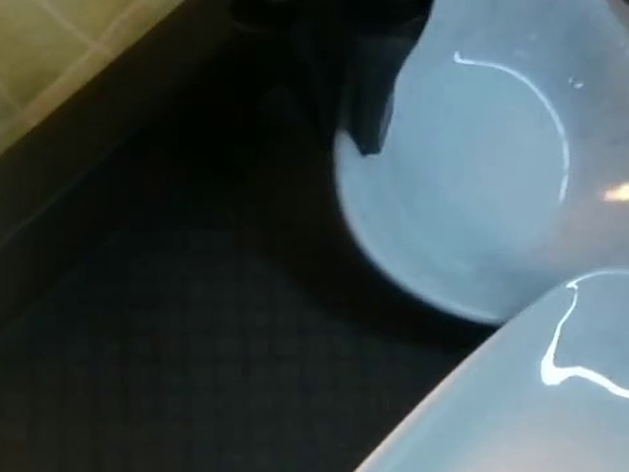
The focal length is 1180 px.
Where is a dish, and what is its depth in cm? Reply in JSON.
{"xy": [508, 195], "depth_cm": 41.7}
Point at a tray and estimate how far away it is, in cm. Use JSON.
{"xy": [165, 358], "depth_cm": 40.2}
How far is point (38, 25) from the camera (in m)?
0.452
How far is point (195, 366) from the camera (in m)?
0.401
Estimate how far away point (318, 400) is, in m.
0.399
